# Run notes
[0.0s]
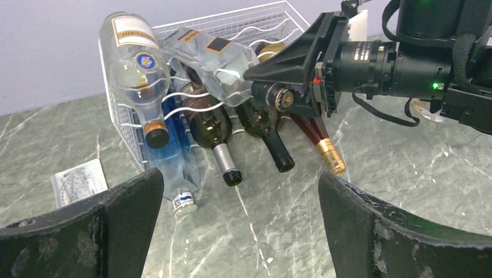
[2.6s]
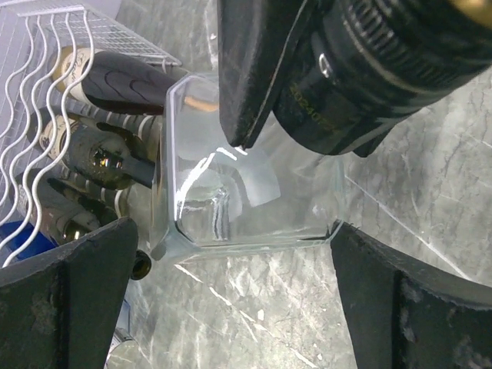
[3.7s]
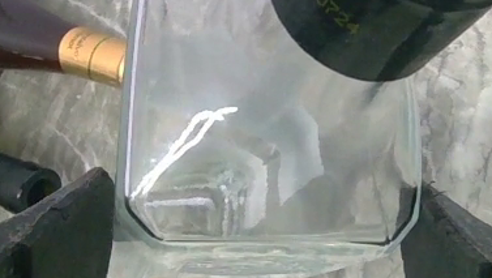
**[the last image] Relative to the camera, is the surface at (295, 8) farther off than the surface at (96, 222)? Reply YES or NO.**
NO.

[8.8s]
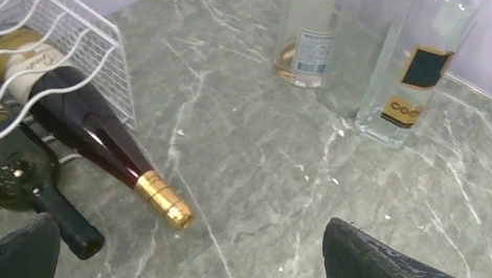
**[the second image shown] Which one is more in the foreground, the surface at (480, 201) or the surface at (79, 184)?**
It's the surface at (480, 201).

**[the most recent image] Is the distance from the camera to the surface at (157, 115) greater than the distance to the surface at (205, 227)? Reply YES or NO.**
YES.

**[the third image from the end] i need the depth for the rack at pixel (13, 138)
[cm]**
Maybe 46.3 cm.

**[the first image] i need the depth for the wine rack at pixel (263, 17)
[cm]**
Depth: 57.7 cm.

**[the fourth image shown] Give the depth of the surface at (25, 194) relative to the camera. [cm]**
40.3 cm from the camera.

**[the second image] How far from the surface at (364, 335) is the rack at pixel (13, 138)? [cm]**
About 52.1 cm.

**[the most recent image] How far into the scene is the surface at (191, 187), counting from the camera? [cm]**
49.1 cm.

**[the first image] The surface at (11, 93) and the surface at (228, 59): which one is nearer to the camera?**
The nearer one is the surface at (228, 59).

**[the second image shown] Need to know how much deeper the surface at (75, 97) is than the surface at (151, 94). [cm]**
Around 7.2 cm deeper.

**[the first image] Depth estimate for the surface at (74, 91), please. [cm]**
Approximately 60.1 cm.

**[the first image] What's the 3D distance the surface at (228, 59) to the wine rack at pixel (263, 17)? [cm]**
Around 26.0 cm, point to point.

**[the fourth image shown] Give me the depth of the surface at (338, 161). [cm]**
The surface at (338, 161) sits about 53.4 cm away.

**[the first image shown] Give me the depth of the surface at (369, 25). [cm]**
Maybe 73.4 cm.

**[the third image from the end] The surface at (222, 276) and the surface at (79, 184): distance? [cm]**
My estimate is 24.4 cm.

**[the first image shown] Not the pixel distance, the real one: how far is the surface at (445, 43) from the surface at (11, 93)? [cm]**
72.0 cm or so.

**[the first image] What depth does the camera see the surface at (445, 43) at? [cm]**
Its depth is about 24.3 cm.

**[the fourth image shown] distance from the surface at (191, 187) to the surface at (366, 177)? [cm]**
Close to 19.7 cm.

